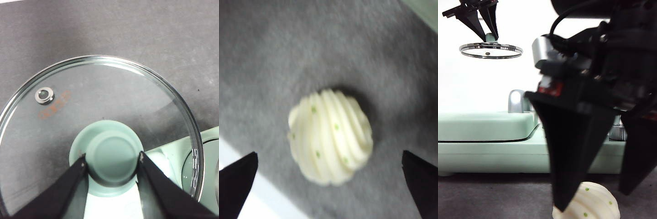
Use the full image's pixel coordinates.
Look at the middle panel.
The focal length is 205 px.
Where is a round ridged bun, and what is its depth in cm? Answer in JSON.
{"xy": [330, 137], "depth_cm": 11.8}
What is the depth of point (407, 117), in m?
0.134
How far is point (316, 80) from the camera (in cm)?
14.1
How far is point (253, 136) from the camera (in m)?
0.157
